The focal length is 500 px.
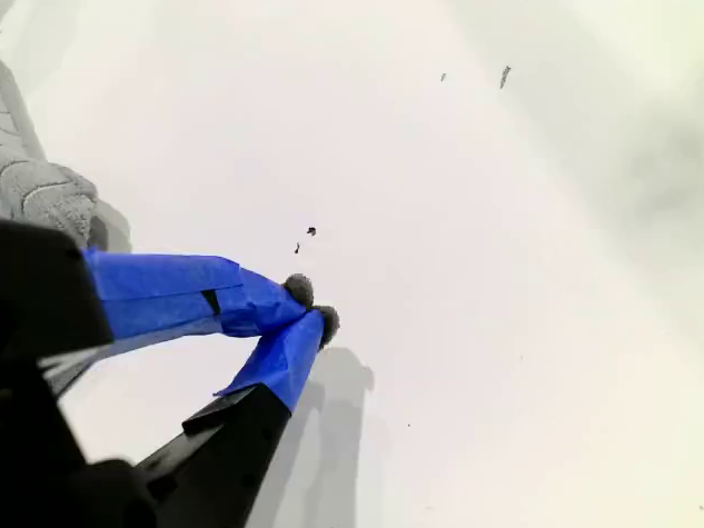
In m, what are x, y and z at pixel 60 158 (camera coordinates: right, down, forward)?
(-0.147, -0.053, 0.256)

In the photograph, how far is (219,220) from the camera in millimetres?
205

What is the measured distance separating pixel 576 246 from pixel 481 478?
0.233ft

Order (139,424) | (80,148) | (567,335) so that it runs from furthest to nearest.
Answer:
(80,148)
(139,424)
(567,335)

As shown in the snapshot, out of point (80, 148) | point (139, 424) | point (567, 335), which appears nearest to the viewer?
point (567, 335)

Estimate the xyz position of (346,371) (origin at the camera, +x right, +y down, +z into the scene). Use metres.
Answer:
(-0.002, 0.034, 0.160)

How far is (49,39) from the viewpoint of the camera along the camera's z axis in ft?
0.970

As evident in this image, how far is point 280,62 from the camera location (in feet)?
0.744

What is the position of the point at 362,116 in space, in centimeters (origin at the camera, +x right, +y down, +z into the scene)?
(0.4, -5.8, 19.8)

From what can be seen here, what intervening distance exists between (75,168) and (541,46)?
217mm

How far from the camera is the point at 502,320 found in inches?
5.81

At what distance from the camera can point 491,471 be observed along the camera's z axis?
0.134m

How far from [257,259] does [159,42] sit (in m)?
0.149

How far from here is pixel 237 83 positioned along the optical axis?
232mm

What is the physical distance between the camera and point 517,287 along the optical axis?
14.9cm

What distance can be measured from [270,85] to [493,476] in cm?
17.9

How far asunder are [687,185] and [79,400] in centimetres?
22.2

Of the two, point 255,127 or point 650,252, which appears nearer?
point 650,252

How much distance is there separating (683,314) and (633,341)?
0.014 metres

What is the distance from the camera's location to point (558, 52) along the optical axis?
174 mm

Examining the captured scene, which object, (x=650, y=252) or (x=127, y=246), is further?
(x=127, y=246)

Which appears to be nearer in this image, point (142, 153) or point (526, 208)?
point (526, 208)

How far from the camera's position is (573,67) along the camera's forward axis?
0.556ft
